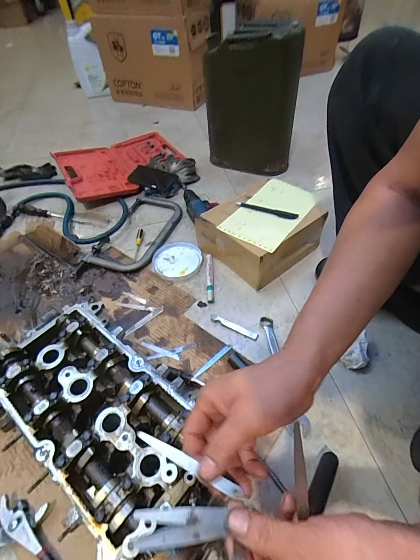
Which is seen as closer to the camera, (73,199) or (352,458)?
(352,458)

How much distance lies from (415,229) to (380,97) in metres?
0.191

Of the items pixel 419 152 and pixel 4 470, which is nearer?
pixel 419 152

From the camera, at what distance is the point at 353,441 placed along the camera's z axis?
47.6cm

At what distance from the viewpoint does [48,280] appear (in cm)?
74.2

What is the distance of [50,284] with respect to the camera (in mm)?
736

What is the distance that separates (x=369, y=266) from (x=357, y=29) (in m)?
2.033

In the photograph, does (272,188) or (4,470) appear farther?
(272,188)

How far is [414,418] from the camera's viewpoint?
0.494 metres

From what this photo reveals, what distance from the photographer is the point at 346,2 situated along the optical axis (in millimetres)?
1481

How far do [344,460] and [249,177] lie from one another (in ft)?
2.742

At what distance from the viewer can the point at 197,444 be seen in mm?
267

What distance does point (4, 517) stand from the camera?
1.393 ft

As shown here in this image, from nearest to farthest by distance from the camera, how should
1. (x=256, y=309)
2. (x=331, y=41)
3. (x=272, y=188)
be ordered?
(x=256, y=309) → (x=272, y=188) → (x=331, y=41)

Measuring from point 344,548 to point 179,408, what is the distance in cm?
25.5

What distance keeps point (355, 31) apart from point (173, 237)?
1.750 m

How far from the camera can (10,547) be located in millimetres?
413

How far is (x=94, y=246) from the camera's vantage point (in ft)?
2.586

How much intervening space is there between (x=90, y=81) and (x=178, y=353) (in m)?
1.641

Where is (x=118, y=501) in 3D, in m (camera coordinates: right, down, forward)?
(-0.098, 0.238, 0.322)

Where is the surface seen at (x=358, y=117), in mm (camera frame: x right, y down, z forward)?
(200, -218, 403)

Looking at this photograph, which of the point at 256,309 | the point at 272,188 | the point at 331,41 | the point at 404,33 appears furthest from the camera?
the point at 331,41

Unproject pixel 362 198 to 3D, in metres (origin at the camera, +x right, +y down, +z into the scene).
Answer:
(0.177, -0.095, 0.348)
